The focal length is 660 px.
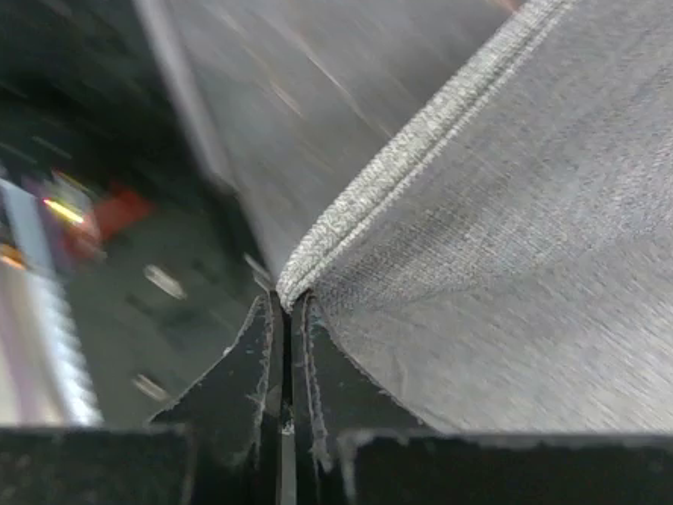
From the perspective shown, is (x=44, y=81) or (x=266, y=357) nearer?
(x=266, y=357)

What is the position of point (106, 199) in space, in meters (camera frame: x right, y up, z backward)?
(-0.123, 0.028, -0.342)

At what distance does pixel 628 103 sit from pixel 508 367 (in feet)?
0.34

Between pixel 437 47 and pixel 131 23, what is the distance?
0.18 metres

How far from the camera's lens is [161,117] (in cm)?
33.7

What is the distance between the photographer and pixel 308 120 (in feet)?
1.08

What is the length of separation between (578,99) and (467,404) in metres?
0.12

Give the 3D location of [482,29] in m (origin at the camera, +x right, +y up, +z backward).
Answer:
(0.069, 0.106, -0.312)

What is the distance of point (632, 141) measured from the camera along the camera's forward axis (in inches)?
7.75

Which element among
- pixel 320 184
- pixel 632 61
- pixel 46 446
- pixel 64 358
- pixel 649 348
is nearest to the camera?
pixel 46 446

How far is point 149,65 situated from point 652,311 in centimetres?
27.3

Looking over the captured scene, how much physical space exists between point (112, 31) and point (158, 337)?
17.1cm

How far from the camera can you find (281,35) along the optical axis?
341mm

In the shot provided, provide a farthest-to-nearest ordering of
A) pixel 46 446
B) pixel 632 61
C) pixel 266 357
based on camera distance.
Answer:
pixel 632 61 → pixel 266 357 → pixel 46 446

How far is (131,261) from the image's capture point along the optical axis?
1.098ft

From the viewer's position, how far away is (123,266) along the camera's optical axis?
13.21 inches

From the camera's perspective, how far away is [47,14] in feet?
0.78

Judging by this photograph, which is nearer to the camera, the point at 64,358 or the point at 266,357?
the point at 266,357

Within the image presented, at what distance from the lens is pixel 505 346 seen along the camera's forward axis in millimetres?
247

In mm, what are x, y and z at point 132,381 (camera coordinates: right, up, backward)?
(-103, -65, -326)

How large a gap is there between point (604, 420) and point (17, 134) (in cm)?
24.8

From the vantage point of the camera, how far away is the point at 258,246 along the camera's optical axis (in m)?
0.33

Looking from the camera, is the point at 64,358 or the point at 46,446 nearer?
the point at 46,446
